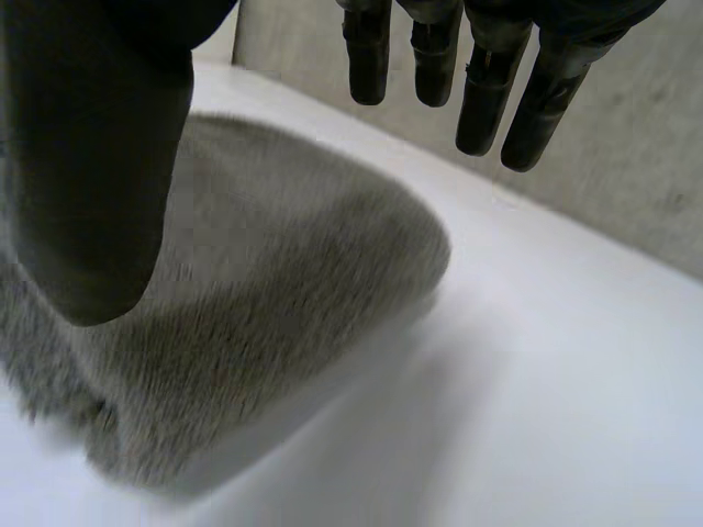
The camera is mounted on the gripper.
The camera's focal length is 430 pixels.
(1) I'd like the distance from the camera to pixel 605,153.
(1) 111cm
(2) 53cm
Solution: 2
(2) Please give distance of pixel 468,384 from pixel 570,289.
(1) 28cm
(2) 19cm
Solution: 2
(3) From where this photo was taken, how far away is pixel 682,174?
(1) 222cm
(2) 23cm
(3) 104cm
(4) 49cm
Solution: 4
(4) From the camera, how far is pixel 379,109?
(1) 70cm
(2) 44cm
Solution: 1
